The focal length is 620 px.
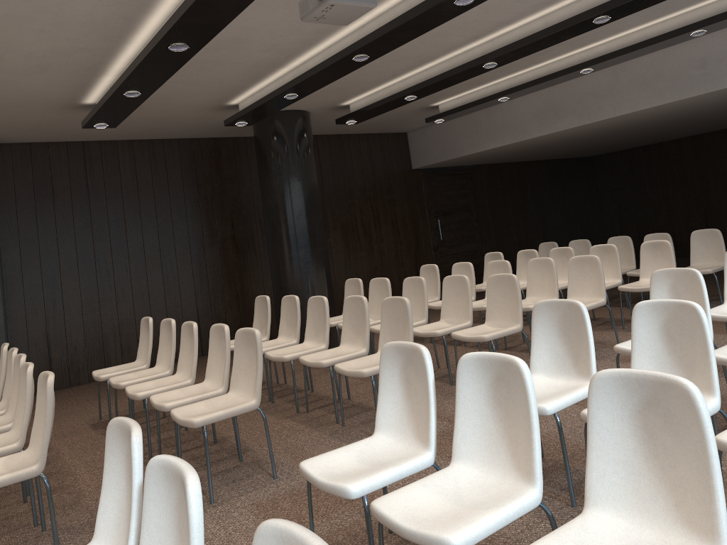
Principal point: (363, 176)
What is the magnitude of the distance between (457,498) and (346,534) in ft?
3.54

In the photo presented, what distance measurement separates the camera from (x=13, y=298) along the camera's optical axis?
763 centimetres

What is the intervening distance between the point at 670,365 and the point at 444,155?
7.88m

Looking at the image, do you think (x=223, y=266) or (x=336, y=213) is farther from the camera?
(x=336, y=213)

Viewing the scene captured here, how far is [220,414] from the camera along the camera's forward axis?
373cm

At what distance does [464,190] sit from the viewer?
1219 cm

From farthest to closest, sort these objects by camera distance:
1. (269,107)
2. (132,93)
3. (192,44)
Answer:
(269,107) > (132,93) > (192,44)

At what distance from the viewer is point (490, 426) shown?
2.38 metres

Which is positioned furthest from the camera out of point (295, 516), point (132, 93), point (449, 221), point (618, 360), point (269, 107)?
point (449, 221)

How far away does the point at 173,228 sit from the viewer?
29.1 ft

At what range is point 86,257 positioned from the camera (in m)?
8.16

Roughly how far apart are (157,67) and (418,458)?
360 cm

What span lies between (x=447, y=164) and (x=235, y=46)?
6887 mm

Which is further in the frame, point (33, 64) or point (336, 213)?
point (336, 213)

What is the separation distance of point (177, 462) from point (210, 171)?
26.0ft

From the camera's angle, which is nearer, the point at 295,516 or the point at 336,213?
the point at 295,516

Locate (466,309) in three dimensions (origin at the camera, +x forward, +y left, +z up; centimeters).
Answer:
(582, -97, -124)

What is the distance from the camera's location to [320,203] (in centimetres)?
838

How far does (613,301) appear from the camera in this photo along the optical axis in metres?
8.65

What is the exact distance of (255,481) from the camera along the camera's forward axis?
12.6ft

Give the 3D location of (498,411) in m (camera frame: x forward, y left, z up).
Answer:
(2.36, -0.51, -0.89)

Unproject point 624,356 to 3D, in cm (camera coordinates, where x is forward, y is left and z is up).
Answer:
(560, -235, -162)

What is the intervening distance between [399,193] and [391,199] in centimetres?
22
